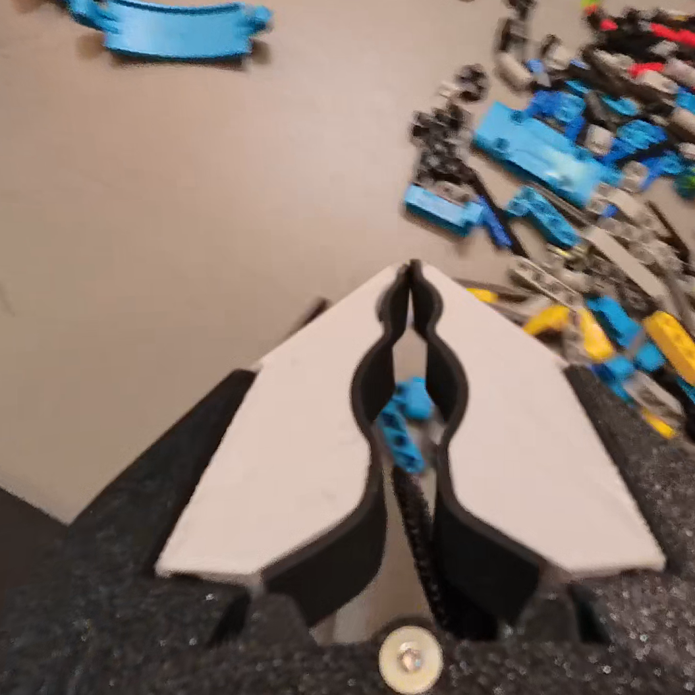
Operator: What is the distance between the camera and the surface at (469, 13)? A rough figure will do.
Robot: About 9 in
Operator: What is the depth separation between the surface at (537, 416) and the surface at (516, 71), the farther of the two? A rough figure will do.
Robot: About 5 in
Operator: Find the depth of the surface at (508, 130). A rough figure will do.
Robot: About 8 in
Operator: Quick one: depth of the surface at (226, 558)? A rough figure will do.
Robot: About 3 in
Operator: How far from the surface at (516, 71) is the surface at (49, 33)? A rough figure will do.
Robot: About 7 in
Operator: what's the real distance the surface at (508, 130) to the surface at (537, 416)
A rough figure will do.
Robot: About 7 in
